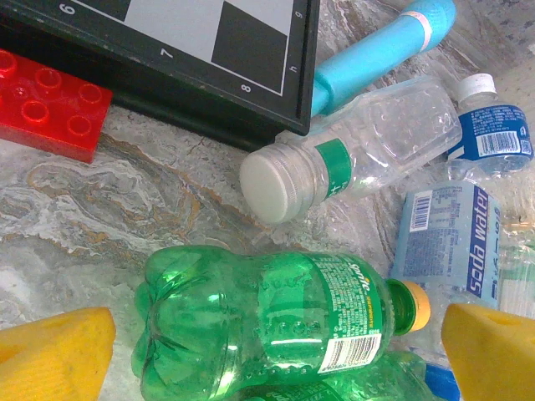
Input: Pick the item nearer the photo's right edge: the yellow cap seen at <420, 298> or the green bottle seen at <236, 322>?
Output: The yellow cap
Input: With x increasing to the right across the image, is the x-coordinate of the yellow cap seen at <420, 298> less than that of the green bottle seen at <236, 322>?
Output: No
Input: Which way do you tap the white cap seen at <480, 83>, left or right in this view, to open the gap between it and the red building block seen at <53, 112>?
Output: Right
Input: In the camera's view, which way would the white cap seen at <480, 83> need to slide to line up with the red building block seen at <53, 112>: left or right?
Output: Left
